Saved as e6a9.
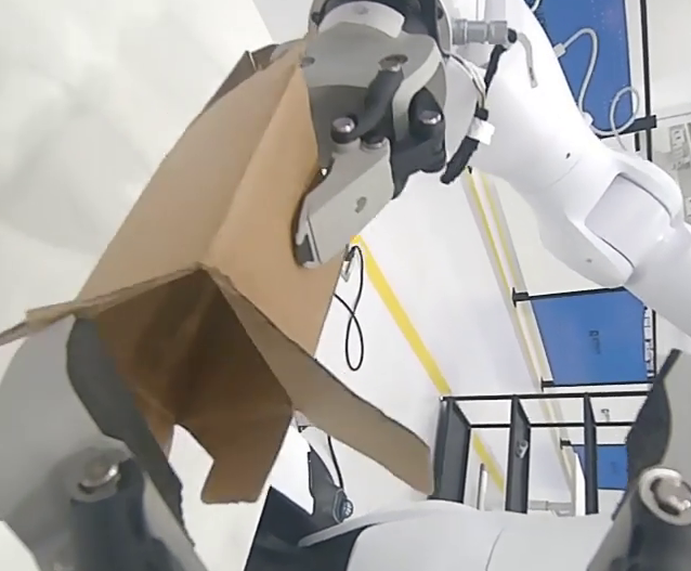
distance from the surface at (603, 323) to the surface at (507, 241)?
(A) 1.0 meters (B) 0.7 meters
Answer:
A
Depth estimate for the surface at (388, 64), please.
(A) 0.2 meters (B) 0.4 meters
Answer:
A
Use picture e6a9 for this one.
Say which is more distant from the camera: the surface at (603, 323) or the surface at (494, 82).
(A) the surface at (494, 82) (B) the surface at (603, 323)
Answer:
B
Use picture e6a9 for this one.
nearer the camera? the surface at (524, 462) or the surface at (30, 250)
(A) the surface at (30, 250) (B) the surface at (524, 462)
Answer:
A
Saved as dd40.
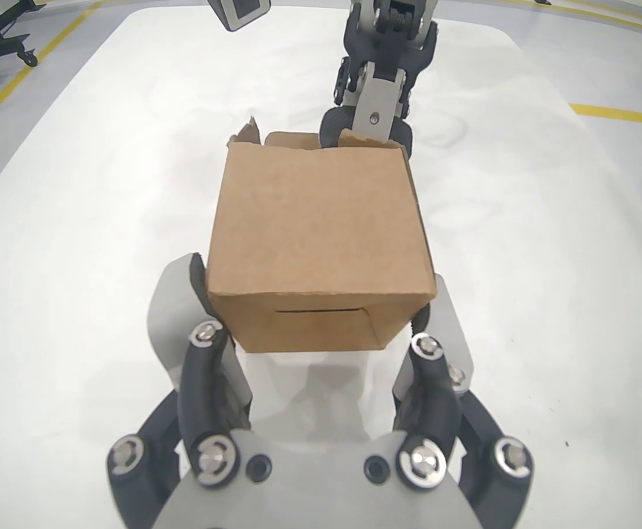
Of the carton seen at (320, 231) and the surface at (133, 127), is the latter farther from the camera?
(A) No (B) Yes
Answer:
B
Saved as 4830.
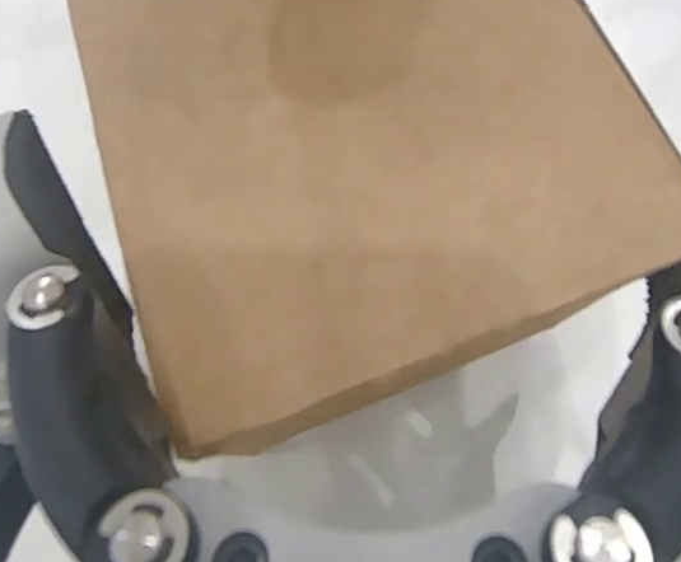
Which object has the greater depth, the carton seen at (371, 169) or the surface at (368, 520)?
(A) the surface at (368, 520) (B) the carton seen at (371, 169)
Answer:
A
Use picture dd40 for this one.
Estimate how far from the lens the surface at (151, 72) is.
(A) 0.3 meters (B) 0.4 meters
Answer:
A
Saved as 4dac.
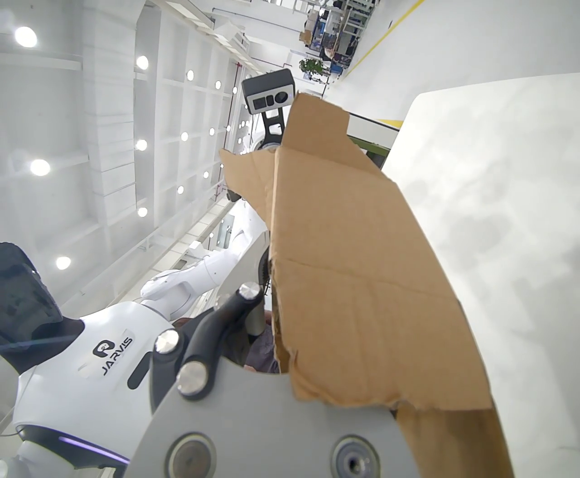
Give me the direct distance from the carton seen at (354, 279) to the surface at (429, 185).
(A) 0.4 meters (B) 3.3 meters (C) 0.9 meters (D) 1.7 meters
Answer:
A
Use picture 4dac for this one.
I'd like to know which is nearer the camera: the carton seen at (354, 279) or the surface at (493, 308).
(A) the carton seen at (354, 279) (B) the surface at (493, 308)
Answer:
A
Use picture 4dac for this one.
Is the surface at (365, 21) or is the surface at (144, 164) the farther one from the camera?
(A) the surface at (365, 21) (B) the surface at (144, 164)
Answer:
B
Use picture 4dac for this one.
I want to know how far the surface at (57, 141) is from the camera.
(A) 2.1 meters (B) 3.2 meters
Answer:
B
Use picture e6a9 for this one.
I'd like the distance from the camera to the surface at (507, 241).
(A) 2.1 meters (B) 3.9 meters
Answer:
B
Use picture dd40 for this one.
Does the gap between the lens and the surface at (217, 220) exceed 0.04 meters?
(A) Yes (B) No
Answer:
A
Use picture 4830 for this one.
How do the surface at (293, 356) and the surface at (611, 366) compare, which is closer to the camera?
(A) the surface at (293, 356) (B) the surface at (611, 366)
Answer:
A
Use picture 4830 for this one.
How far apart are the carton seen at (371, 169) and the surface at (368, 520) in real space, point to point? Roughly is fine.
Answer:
0.1 meters
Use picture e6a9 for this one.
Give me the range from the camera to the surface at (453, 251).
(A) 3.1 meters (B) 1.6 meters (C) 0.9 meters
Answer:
A
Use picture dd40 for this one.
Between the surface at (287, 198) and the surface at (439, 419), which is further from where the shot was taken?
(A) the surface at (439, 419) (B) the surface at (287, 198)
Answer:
B
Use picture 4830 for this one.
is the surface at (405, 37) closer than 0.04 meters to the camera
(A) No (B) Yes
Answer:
A
